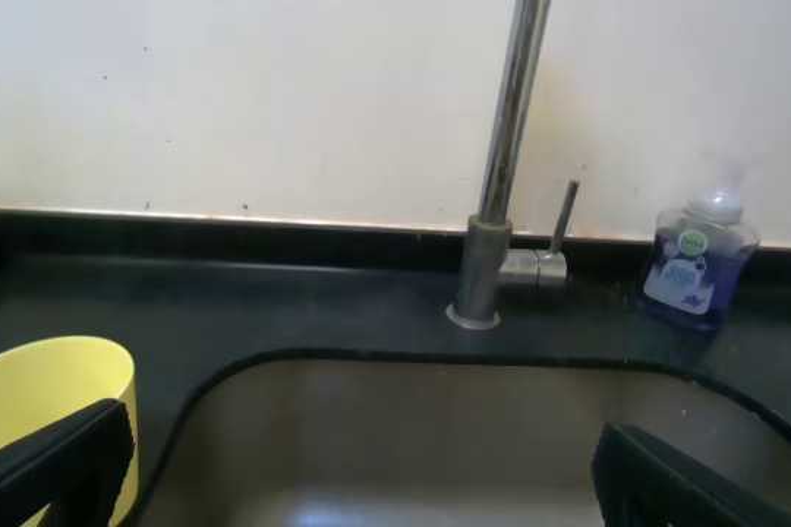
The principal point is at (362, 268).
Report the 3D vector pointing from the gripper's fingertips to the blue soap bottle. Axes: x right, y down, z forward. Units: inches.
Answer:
(11.9, -2.2, 12.7)
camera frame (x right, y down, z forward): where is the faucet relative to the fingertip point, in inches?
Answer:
(4.5, -1.5, 12.1)
